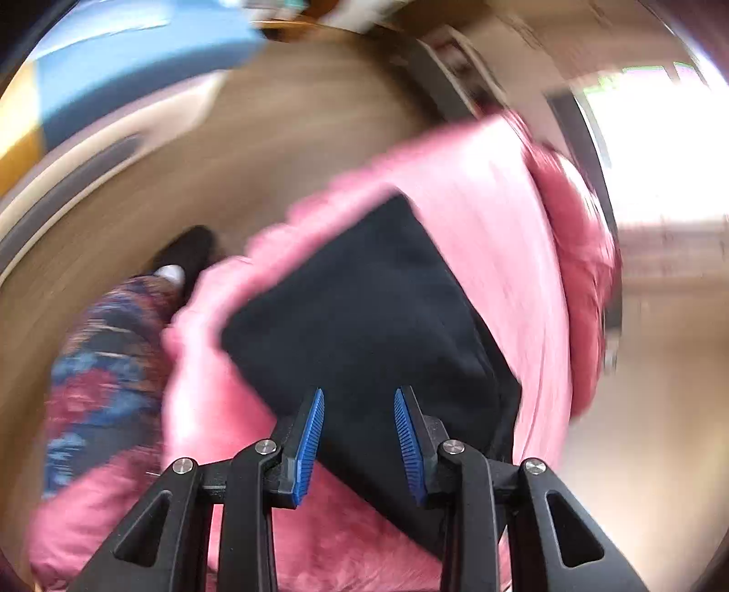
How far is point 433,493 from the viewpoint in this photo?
6.2cm

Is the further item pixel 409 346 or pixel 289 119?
pixel 289 119

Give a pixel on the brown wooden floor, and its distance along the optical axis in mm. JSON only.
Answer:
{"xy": [283, 136], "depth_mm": 656}

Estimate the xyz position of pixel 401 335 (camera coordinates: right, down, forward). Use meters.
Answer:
(0.032, 0.015, 0.206)

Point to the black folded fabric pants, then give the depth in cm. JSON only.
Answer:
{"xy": [377, 310], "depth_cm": 20.1}

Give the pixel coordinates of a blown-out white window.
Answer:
(656, 141)

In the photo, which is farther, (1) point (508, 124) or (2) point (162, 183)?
(1) point (508, 124)

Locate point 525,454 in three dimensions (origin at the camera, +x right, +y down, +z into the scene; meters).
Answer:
(0.411, 0.339, 0.540)

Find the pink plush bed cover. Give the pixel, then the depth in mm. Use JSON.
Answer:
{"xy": [496, 191], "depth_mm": 466}

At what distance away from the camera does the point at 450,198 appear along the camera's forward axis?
0.340 metres

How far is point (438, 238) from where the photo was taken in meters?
0.310

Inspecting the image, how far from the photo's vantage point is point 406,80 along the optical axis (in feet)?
3.695

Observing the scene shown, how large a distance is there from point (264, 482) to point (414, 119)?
1484mm

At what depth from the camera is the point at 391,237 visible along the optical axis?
0.232 m

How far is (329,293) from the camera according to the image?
0.188m

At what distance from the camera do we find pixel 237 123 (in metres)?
0.564

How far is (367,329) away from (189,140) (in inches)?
26.11

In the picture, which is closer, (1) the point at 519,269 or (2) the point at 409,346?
(2) the point at 409,346

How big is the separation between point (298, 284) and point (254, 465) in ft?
0.425

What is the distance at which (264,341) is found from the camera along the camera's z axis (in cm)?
15.8

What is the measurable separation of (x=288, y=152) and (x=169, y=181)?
34.3cm
